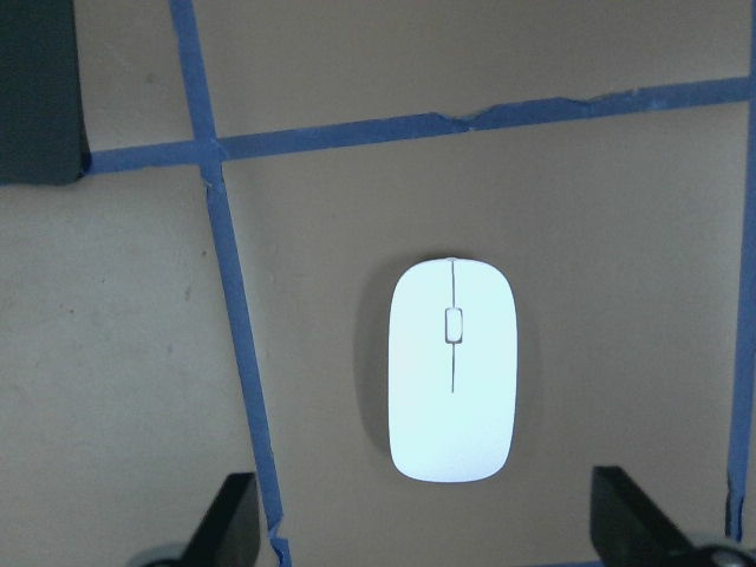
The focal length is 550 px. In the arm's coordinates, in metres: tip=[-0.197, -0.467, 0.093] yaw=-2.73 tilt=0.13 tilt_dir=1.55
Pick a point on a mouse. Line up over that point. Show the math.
Mouse: at (453, 318)
Where the gripper would land: (418, 375)
Error right in the picture ≈ 0.015 m
Error up in the picture ≈ 0.025 m
Picture right, in the arm's axes = (cos(yaw), sin(yaw)) = (cos(-2.73), sin(-2.73)) = (-0.916, -0.400)
Picture up, in the arm's axes = (-sin(yaw), cos(yaw)) = (0.400, -0.916)
Move = error right * picture right + error up * picture up = 0.015 * (-0.916, -0.400) + 0.025 * (0.400, -0.916) = (-0.004, -0.029) m
Goal = tip + move = (-0.197, -0.467) + (-0.004, -0.029) = (-0.201, -0.496) m
Length of the move = sqrt((-0.004)^2 + (-0.029)^2) = 0.029 m
Lined up before the move (within 0.02 m)? 0.029 >= 0.02, so no
